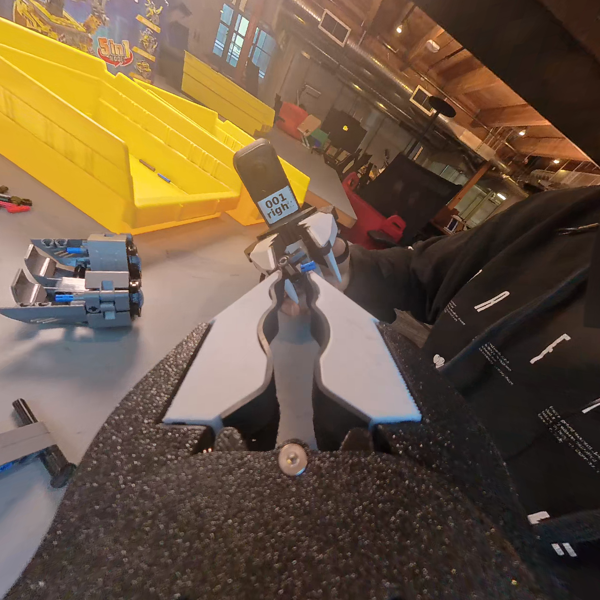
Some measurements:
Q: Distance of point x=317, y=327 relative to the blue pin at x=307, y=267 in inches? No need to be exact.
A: 2 inches.
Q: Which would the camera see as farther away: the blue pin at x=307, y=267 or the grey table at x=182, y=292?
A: The grey table.
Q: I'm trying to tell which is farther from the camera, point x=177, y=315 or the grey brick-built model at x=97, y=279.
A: Point x=177, y=315.
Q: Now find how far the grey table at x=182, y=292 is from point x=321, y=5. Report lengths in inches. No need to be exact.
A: 250 inches.
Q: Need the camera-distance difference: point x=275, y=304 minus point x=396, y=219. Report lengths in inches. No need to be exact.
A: -40 inches.
